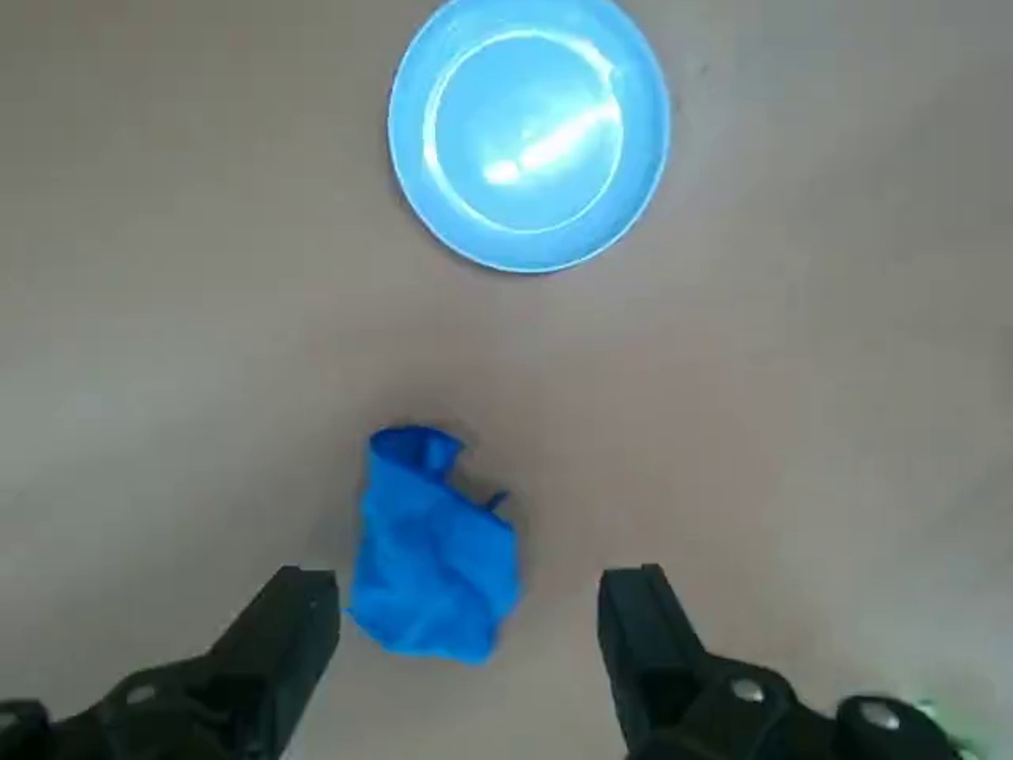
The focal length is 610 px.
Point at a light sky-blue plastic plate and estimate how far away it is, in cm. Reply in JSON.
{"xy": [529, 125], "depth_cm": 44.6}
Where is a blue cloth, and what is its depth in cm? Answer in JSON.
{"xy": [437, 573], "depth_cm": 47.8}
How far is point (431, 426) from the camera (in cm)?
49.5
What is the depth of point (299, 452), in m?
0.49
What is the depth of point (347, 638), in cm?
53.3
